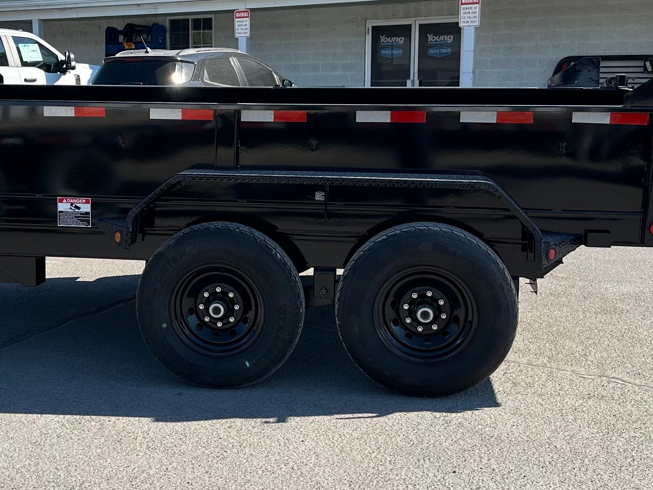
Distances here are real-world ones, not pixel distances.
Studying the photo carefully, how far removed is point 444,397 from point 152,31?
62.5 feet

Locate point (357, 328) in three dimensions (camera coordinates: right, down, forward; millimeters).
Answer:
(147, 414, 4883)

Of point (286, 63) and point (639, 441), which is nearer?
point (639, 441)

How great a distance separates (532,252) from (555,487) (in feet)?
4.79

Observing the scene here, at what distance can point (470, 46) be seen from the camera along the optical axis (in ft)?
55.6

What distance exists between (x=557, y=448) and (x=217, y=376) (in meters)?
1.67

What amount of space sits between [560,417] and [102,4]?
56.2 feet

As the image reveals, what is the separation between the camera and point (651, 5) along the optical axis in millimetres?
18708

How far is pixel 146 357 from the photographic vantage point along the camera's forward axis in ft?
18.5

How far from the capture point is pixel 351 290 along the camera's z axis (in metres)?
4.89

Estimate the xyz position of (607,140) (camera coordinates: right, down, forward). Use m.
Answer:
(1.39, -0.52, 5.00)

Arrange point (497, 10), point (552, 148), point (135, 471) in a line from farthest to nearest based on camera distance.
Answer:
point (497, 10)
point (552, 148)
point (135, 471)

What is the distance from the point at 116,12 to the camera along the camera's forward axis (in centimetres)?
1984

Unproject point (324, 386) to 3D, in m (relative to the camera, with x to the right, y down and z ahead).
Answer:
(-0.02, 0.74, 5.15)

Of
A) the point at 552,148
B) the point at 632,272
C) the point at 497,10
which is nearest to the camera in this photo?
the point at 552,148

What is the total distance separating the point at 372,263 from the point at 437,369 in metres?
0.62

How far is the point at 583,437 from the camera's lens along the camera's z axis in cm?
456

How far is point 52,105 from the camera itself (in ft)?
16.7

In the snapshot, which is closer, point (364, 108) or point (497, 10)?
point (364, 108)

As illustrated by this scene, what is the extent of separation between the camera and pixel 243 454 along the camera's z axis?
166 inches

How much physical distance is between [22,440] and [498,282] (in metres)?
2.37

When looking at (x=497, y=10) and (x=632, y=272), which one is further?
(x=497, y=10)

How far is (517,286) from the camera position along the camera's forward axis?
18.1ft
